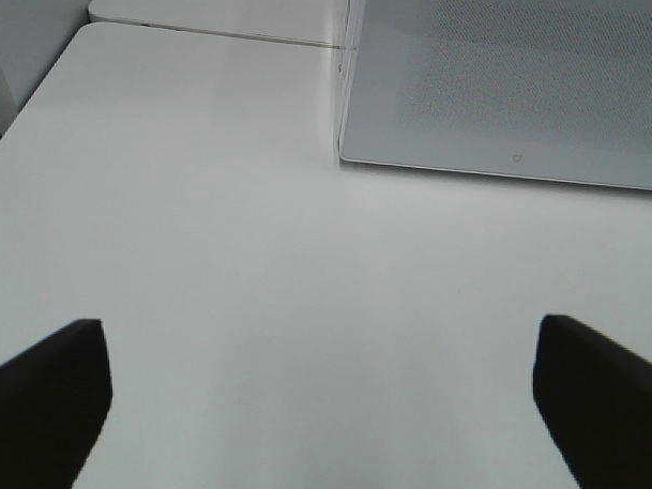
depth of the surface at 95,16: 67.4 centimeters
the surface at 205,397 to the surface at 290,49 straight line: 45.7 centimeters
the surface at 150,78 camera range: 59.4 centimeters
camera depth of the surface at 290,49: 65.7 centimeters
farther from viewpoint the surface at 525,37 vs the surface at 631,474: The surface at 525,37
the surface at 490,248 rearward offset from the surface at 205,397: 10.6 centimeters
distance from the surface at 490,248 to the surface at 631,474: 39.1 centimeters
